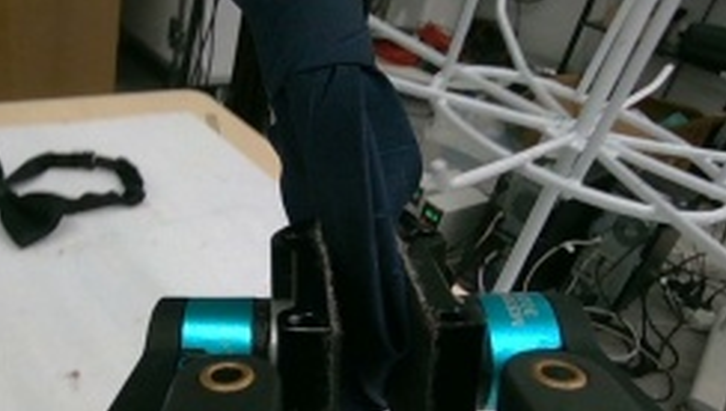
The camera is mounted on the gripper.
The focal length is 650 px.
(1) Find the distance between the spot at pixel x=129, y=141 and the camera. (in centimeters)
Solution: Roughly 57.7 centimeters
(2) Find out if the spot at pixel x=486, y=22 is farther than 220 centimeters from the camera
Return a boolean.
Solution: True
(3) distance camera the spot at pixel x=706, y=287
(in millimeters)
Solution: Roughly 1981 millimeters
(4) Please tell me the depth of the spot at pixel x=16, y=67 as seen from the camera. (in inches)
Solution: Roughly 74.5 inches
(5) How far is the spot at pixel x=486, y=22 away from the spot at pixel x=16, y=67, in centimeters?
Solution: Roughly 227.7 centimeters
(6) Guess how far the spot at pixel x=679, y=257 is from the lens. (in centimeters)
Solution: Roughly 207.1 centimeters
